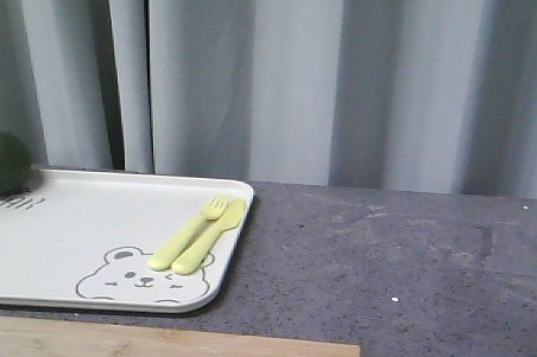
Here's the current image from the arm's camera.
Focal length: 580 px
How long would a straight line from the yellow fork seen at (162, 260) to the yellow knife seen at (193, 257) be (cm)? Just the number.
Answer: 2.8
